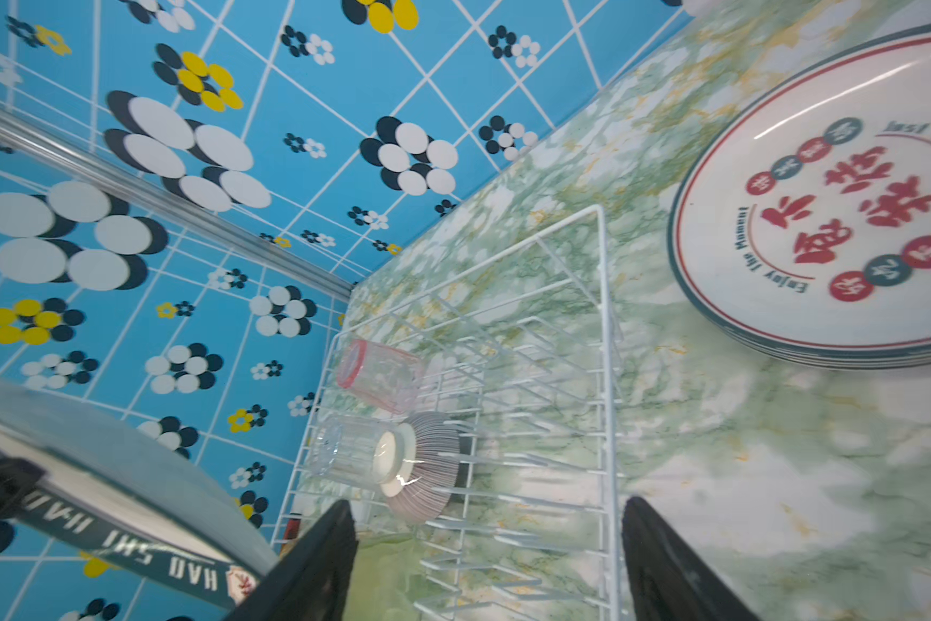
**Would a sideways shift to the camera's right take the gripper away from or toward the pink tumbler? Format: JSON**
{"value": "away from"}

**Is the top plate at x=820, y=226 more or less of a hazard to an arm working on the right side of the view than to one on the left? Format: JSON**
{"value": "more"}

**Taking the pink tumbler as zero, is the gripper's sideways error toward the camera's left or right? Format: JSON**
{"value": "right"}

